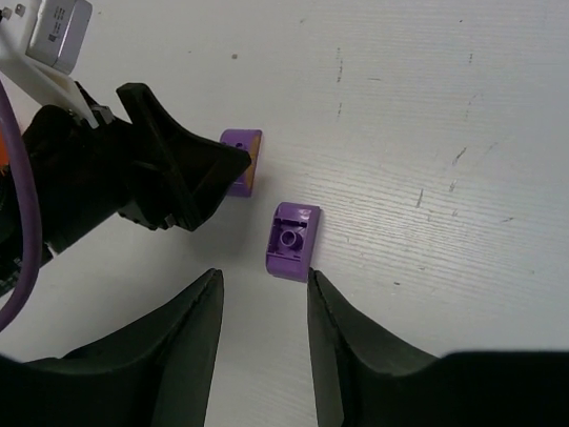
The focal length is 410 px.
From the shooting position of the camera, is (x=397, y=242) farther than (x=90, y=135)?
Yes

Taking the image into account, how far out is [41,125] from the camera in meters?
0.243

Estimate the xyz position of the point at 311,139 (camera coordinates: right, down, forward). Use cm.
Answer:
(2.4, -6.5, 36.5)

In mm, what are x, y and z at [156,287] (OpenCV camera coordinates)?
(-124, 72, 393)

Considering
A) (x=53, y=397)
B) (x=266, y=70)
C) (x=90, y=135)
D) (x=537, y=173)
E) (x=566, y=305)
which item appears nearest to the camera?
(x=53, y=397)

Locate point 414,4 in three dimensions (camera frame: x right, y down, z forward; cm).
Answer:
(11.0, -17.7, 35.5)

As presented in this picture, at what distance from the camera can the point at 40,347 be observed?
0.431 meters

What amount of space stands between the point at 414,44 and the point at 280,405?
1.043ft

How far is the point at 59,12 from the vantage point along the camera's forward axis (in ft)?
0.713

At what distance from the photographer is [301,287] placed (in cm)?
34.1

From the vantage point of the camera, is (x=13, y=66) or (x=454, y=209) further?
(x=454, y=209)

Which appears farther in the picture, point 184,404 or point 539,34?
point 539,34

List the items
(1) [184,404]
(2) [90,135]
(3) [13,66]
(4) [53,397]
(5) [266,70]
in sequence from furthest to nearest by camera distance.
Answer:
(5) [266,70], (2) [90,135], (3) [13,66], (1) [184,404], (4) [53,397]

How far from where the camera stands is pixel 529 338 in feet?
0.906

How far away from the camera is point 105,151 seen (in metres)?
0.245

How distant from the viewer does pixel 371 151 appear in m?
0.343

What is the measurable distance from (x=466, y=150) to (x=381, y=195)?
0.234 feet

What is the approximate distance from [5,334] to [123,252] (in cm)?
18.4

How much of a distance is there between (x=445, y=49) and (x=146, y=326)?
335 mm

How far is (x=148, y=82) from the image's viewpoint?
0.448 meters

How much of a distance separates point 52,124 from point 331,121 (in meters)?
0.216

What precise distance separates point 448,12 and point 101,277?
0.404 meters

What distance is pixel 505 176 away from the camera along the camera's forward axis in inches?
11.93
